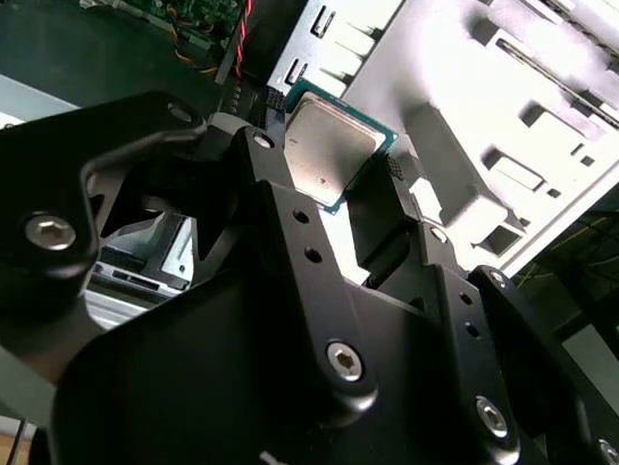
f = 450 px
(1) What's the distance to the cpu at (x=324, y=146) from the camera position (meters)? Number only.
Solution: 0.151
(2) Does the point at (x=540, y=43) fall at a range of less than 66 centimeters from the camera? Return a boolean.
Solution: True
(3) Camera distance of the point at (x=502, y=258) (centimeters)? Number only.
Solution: 48.7
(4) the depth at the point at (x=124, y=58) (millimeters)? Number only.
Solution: 259
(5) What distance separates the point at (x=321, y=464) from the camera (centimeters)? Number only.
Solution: 6.1
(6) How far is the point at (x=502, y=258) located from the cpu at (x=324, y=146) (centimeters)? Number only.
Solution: 39.5
